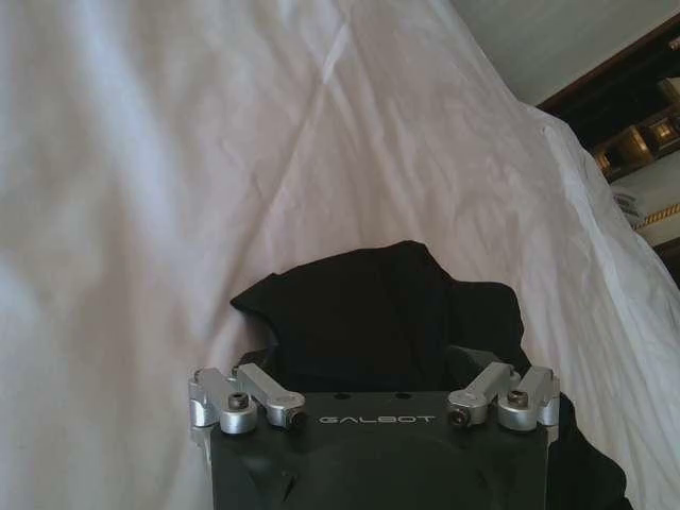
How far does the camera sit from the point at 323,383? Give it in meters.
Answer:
~0.231 m
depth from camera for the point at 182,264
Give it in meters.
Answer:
~0.205 m
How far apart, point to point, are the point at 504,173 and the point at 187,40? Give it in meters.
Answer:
~0.570 m
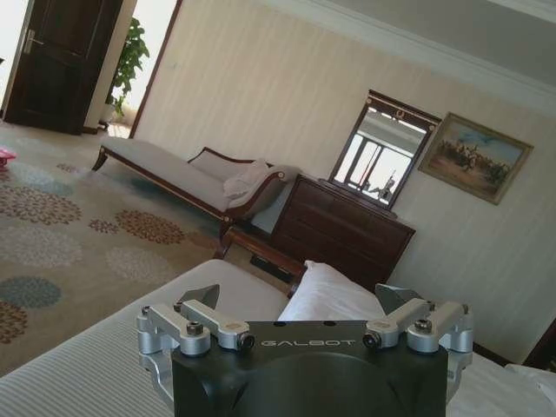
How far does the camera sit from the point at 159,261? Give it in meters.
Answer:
~2.345 m
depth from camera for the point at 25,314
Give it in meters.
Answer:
~1.447 m
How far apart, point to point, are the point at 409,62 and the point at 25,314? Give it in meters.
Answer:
~3.497 m
